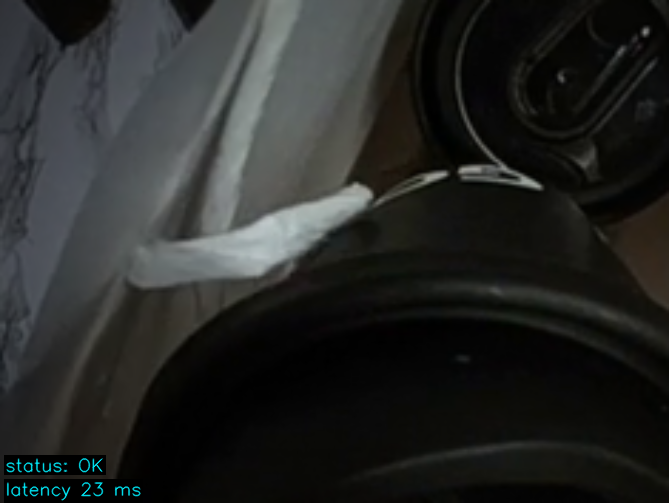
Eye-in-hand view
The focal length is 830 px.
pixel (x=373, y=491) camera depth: 72 mm
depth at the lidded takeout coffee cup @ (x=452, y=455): 71 mm
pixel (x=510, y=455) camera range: 71 mm
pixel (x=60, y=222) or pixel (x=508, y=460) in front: Pixel (x=508, y=460)
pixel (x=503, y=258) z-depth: 85 mm
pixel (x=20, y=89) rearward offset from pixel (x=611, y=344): 399 mm
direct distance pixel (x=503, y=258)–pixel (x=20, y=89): 461 mm
